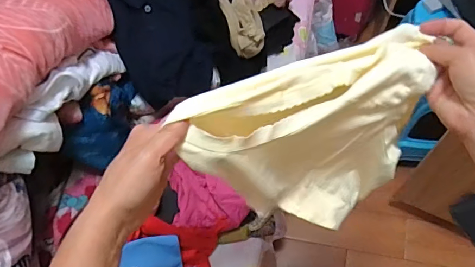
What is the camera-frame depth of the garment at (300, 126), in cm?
45.4
